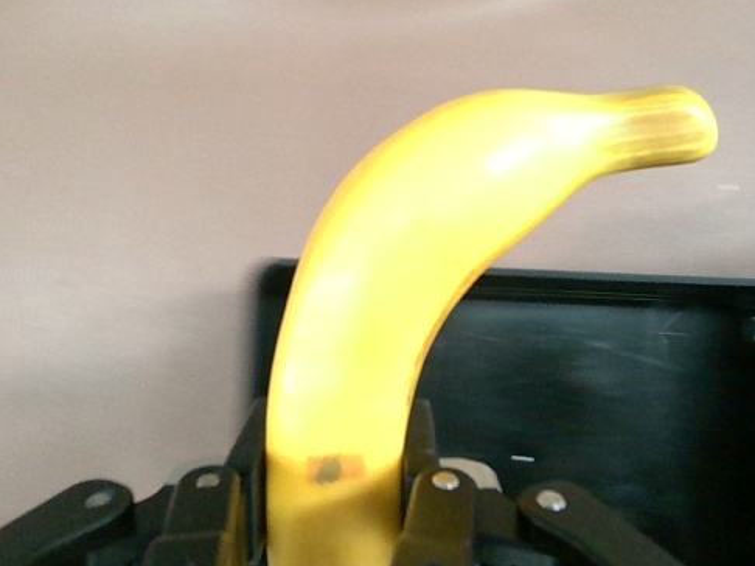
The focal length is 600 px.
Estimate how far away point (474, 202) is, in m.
0.13
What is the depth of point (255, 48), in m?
0.42
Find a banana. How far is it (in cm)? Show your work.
Location: (463, 181)
Endpoints: (267, 512), (580, 94)
Span in the image = √((580 − 267)² + (512 − 94)²) = 522 px
Real span ≈ 11.5 cm
Depth = focal length × real span / span in the image = 600 × 11.5 / 522 = 13.2 cm
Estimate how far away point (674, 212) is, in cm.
39.9
